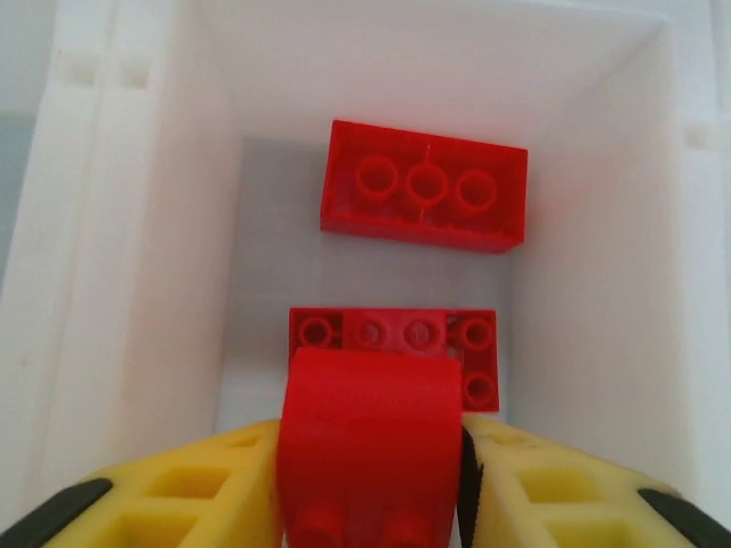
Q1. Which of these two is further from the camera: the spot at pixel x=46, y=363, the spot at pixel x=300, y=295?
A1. The spot at pixel x=300, y=295

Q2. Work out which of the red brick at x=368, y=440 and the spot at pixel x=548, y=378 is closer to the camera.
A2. The red brick at x=368, y=440

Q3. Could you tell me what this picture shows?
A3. Yellow gripper fingers hold a red toy brick with a rounded top above a white bin, where more red bricks are lying.

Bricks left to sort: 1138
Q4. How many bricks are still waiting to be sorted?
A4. There are 1138 bricks left to sort.

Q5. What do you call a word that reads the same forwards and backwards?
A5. It is called a palindrome.

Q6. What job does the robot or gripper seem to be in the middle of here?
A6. Picking or placing toy bricks

